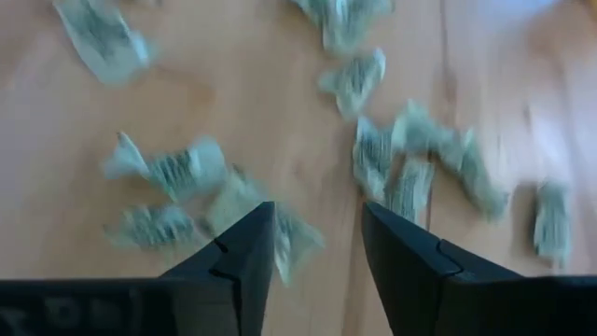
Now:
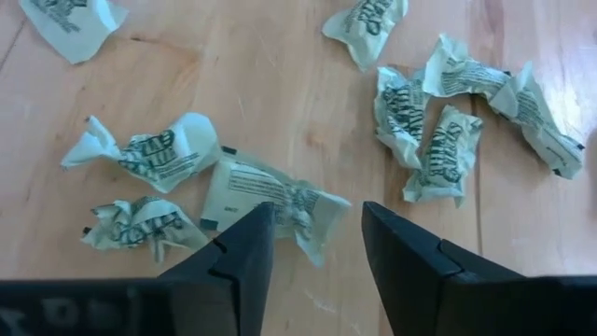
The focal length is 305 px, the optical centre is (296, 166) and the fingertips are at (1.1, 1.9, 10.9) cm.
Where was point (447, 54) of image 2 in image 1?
[412, 115]
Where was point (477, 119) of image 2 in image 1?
[430, 169]
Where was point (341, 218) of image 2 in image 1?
[312, 248]
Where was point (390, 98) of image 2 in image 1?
[365, 143]
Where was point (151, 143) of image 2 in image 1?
[169, 160]
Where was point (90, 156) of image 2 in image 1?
[122, 166]
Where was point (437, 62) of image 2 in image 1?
[404, 120]
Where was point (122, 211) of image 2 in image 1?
[146, 217]
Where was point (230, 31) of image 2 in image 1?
[243, 72]
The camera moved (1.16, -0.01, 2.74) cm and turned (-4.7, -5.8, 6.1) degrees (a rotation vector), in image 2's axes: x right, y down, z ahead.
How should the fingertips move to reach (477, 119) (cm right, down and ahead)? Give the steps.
In image 1: (430, 169)
Lens distortion: small
Corrected for the turn = (430, 169) rotated by (4.7, 5.8, -6.1) degrees = (468, 127)
Shift in x = 468 - 477 = -9 px, too small to triangulate
Estimated depth ≈ 13.7 cm
Right of the camera = (x - centre x) × depth / focal length = (477 - 296) × 13.7 / 305 = 8.1 cm
Down from the camera = (y - centre y) × depth / focal length = (119 - 166) × 13.7 / 305 = -2.1 cm
Offset = (right, down, depth) - fingertips = (8.1, -2.1, 13.7) - (1.1, 1.9, 10.9) = (7.0, -4.0, 2.8) cm
Between the fingers? no
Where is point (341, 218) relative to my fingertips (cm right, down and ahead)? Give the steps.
In image 1: (312, 248)
Lens distortion: small
Corrected for the turn = (312, 248) rotated by (4.7, 5.8, -6.1) degrees = (350, 219)
Shift in x = 350 - 341 = 9 px, too small to triangulate
Estimated depth ≈ 12.4 cm
Right of the camera = (x - centre x) × depth / focal length = (341 - 296) × 12.4 / 305 = 1.8 cm
Down from the camera = (y - centre y) × depth / focal length = (218 - 166) × 12.4 / 305 = 2.1 cm
Offset = (right, down, depth) - fingertips = (1.8, 2.1, 12.4) - (1.1, 1.9, 10.9) = (0.7, 0.2, 1.5) cm
Between the fingers? maybe
